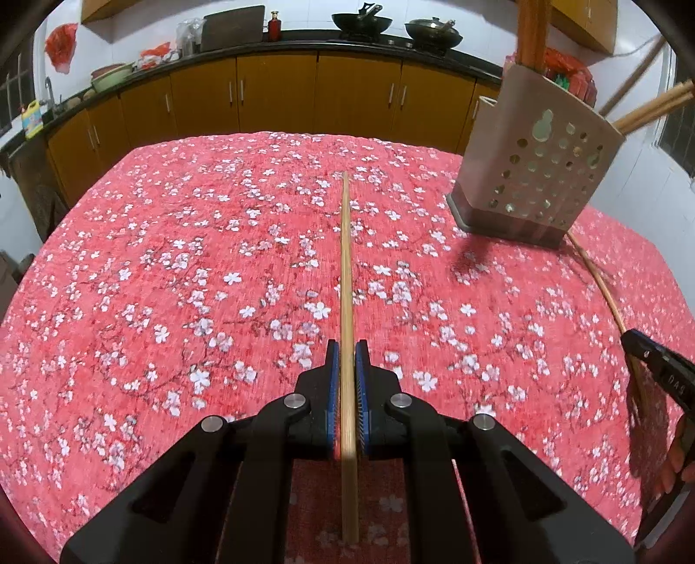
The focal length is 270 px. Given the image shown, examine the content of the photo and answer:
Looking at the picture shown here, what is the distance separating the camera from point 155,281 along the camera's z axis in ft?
0.477

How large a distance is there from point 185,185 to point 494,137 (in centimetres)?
27.3

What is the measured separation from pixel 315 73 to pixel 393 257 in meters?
1.213

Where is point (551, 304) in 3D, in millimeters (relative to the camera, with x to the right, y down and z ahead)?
(161, 18, 165)

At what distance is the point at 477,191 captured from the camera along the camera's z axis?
0.184m

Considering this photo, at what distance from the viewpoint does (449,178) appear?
0.264 m

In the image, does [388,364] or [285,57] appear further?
[285,57]

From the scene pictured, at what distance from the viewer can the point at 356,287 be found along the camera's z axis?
0.522ft

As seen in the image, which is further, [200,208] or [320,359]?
[200,208]

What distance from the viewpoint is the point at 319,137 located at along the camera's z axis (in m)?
0.298

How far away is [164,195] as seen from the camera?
206 millimetres

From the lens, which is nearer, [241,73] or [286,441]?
[286,441]

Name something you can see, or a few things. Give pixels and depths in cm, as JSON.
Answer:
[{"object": "wooden chopstick", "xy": [346, 260], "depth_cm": 16.4}, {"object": "beige perforated utensil holder", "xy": [539, 173], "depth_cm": 15.6}]

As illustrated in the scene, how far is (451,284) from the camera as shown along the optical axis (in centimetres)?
16.8

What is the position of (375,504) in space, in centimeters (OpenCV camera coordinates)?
(1.2, 9.6, 8.5)

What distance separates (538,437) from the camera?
0.337ft

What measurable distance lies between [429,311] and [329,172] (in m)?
0.166

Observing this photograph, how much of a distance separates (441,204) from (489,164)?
72 mm
